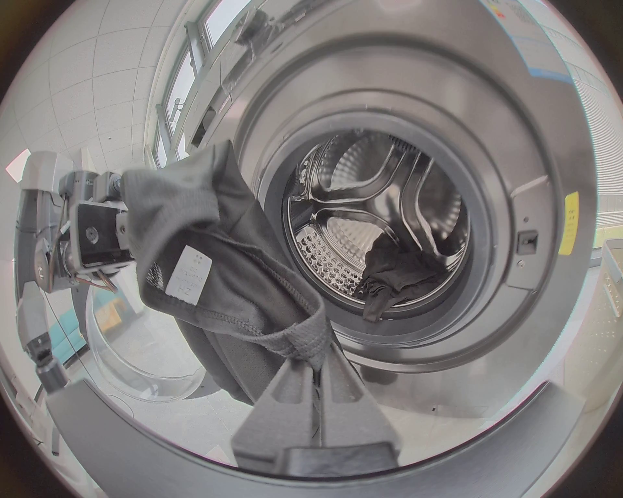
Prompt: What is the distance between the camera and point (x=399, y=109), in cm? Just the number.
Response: 10.4

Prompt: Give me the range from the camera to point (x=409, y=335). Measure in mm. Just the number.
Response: 202

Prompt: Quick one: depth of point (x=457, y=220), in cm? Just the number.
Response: 34.4

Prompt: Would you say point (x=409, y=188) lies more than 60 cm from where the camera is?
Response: no

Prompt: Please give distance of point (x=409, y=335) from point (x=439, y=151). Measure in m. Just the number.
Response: 0.226

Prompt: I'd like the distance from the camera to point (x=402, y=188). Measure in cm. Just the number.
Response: 35.8

